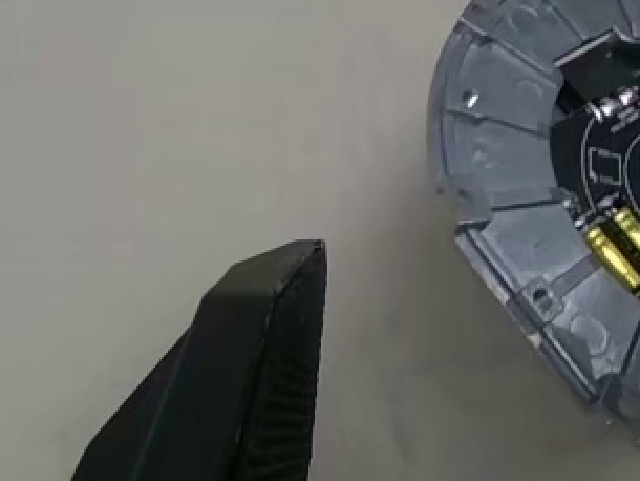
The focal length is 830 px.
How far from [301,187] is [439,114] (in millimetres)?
75

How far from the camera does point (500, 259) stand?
11.1cm

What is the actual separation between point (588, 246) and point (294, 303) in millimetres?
54

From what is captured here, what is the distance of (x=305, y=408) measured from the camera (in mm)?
90

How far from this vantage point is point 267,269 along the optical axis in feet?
0.298

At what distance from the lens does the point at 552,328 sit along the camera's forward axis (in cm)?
10.9

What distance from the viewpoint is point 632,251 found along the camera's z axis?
12.2 centimetres

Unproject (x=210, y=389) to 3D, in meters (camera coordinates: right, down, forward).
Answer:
(-0.009, 0.012, 0.071)

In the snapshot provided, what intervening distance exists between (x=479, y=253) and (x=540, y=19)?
4.6cm

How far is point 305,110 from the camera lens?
0.665 feet

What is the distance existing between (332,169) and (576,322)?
0.304 feet

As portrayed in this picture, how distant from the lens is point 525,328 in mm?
108

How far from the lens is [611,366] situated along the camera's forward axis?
10.8 centimetres

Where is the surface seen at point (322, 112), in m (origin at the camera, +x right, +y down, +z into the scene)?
(0.001, -0.031, 0.202)

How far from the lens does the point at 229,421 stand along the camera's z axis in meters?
0.068

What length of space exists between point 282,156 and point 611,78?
0.277ft

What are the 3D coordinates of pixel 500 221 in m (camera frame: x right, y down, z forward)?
(0.025, -0.003, 0.114)
